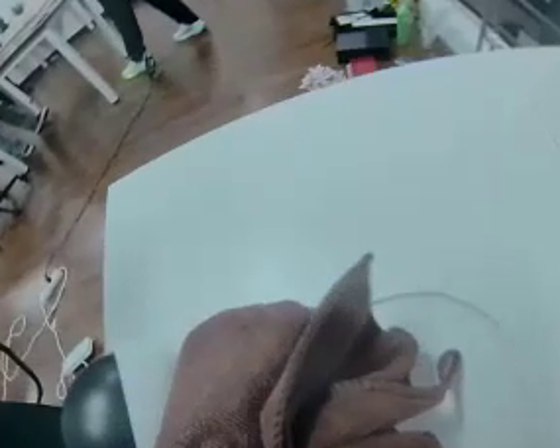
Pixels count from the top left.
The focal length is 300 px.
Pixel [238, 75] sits 1733 millimeters from the camera.
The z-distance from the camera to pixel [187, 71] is 1952 millimeters.
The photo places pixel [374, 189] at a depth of 214 millimeters.
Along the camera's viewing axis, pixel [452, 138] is 213 millimeters out.
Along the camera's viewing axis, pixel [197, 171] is 280 millimeters out.
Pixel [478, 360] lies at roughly 140 millimeters from the camera.
